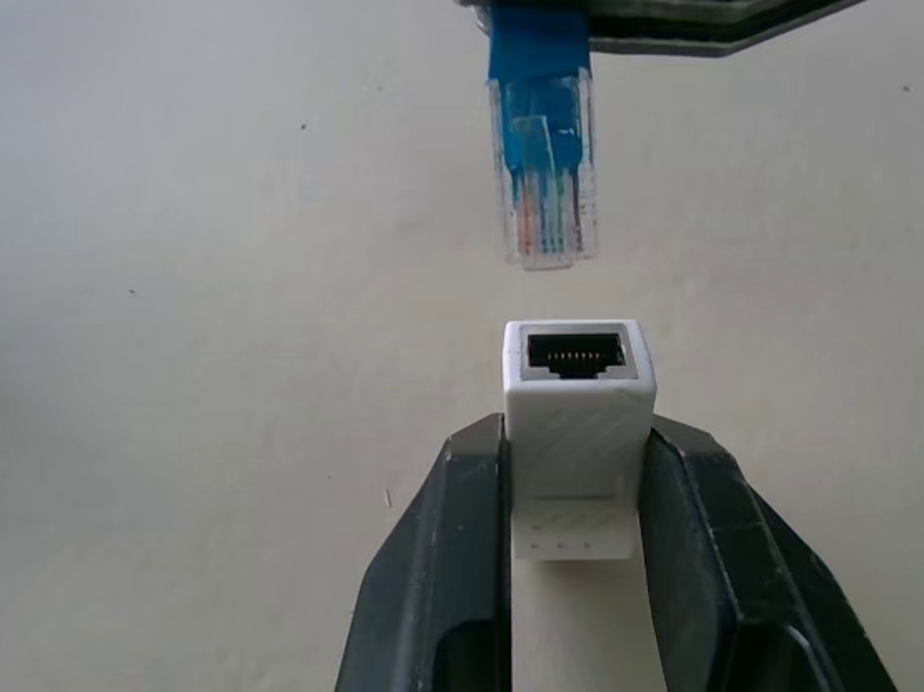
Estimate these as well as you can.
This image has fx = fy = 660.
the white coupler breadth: 1.9 centimetres
